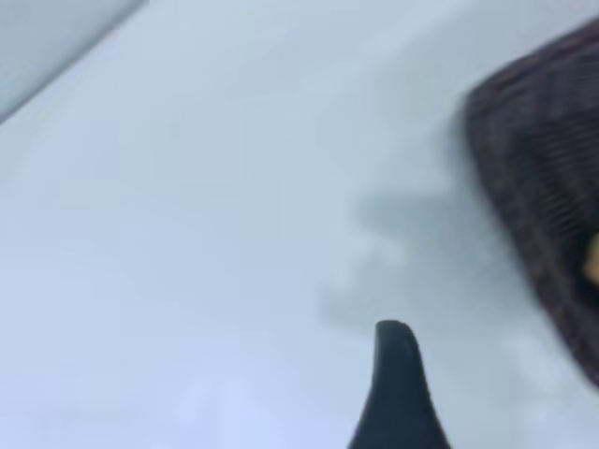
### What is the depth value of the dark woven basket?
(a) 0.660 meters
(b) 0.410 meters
b

